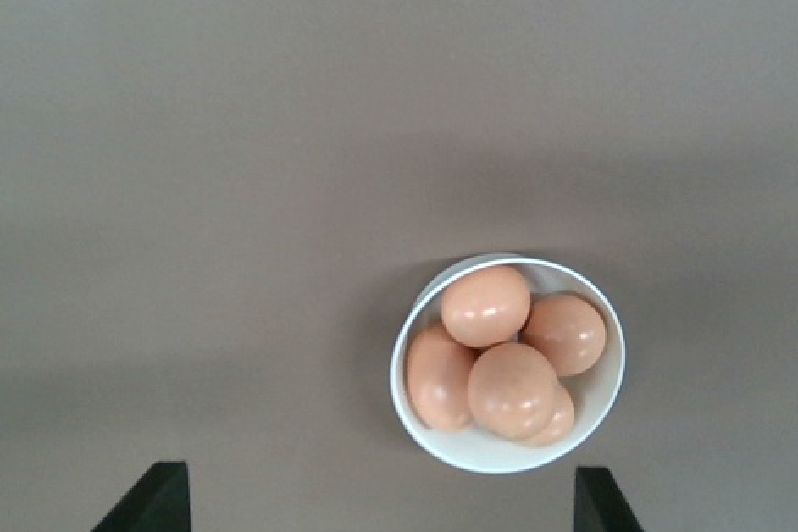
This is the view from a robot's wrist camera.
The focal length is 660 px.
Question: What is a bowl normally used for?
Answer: A bowl is normally used for holding or serving food.

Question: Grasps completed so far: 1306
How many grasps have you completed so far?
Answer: I have completed 1306 grasps so far.

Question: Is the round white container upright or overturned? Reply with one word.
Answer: Upright

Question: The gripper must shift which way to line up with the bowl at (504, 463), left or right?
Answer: Right, as far as I can tell.

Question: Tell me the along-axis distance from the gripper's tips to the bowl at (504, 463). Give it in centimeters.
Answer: Something like 17.3 centimeters.

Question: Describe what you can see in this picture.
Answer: A white bowl holding several brown eggs sits on a plain grey-brown surface, with the dark tips of your gripper showing at the bottom edge.

